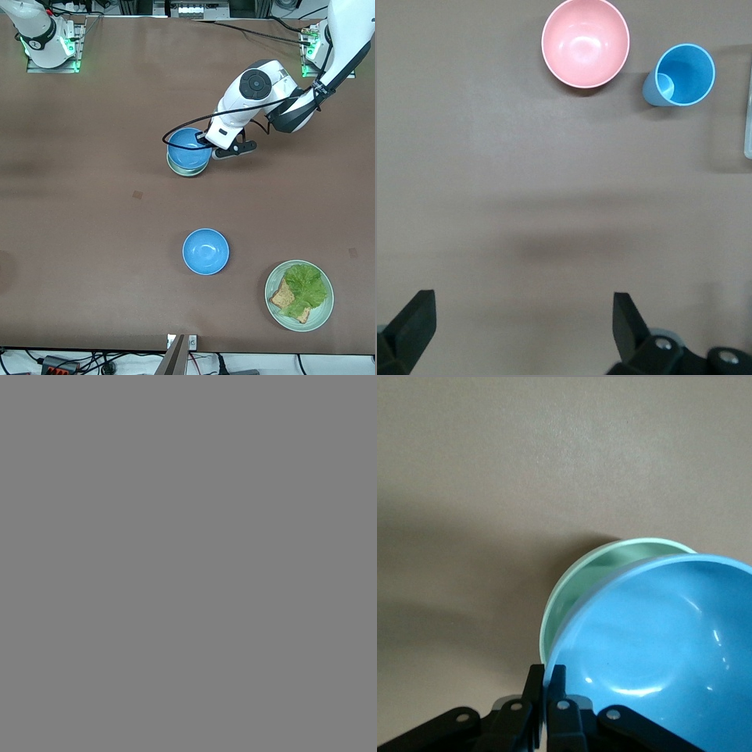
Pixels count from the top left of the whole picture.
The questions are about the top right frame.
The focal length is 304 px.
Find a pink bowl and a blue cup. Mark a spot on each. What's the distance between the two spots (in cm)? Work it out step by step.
Pink bowl: at (585, 43), depth: about 50.0 cm
Blue cup: at (682, 74), depth: about 48.5 cm
Difference in the image plane: about 16.4 cm
Depth difference = 50.0 - 48.5 = 1.5 cm
Total distance = sqrt(difference in the image plane^2 + depth difference^2) = sqrt(16.4^2 + 1.5^2) = 16.5 cm
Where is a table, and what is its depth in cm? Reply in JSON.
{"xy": [522, 305], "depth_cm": 57.4}
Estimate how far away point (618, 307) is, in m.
0.136
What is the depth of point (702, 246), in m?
0.556
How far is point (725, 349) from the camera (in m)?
0.099
